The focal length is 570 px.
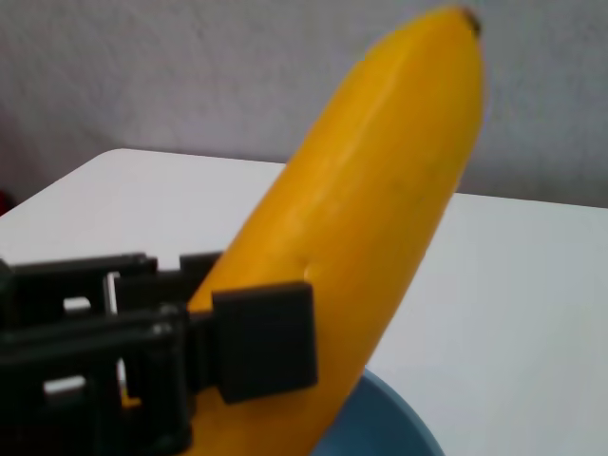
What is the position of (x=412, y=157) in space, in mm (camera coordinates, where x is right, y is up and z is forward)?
(24, 17, 135)

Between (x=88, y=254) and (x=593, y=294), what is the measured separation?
1.547 ft

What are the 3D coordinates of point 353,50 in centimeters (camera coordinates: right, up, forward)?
(4.1, 17.1, 55.2)

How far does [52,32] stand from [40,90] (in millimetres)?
136

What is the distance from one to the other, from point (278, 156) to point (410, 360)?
0.38 m

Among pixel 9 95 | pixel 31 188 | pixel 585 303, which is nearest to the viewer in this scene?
pixel 585 303

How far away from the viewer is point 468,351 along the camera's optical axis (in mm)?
382

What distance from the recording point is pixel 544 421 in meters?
0.33

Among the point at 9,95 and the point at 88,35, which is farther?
the point at 9,95

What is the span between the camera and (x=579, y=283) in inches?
16.39

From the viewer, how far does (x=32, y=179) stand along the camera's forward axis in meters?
1.05

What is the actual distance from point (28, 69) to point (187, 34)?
0.34 m

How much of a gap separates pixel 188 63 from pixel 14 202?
1.978ft

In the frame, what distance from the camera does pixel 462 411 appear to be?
0.34 metres

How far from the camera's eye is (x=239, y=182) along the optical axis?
67.7cm

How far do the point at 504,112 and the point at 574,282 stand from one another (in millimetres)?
170

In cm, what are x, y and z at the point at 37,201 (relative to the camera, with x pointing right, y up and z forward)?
(-35.2, 3.5, 75.0)

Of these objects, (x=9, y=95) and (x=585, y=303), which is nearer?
(x=585, y=303)

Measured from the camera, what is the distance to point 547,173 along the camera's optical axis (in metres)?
0.52

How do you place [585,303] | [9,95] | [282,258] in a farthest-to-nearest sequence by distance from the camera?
[9,95] → [585,303] → [282,258]

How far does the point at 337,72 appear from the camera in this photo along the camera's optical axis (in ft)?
1.90

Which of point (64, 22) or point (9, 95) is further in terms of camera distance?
point (9, 95)

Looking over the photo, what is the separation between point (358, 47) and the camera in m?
0.55
